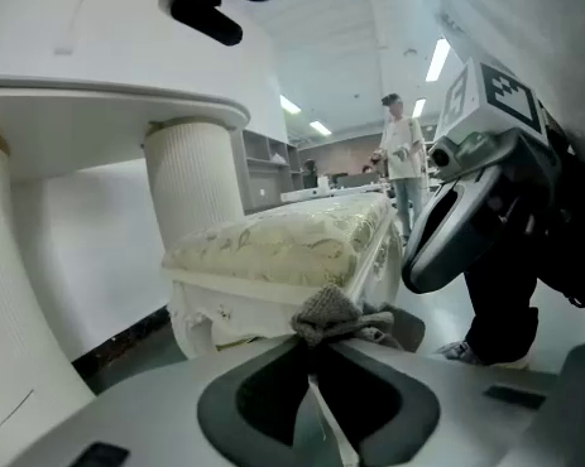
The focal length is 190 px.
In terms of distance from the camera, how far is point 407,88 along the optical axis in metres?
2.831

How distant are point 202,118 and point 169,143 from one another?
11.4 cm

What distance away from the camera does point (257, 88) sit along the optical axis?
1489mm

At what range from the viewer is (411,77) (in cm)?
245.8

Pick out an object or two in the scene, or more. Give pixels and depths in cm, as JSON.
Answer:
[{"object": "small grey cloth", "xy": [334, 316], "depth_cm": 9.8}]

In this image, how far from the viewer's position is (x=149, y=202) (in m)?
0.768

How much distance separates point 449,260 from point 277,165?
167.6cm

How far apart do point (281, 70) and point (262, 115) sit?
1.629 metres

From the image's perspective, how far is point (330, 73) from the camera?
100.96 inches

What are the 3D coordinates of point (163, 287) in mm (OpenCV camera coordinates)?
(-609, 244, 800)

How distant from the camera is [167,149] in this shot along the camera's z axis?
458mm

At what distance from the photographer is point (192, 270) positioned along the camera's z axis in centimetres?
18.2

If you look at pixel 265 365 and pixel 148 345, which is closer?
pixel 265 365

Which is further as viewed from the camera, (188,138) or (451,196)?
(188,138)

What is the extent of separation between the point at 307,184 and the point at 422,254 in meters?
2.531

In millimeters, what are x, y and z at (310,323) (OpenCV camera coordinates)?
(9, 50, 98)

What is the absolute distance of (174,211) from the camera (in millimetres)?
491
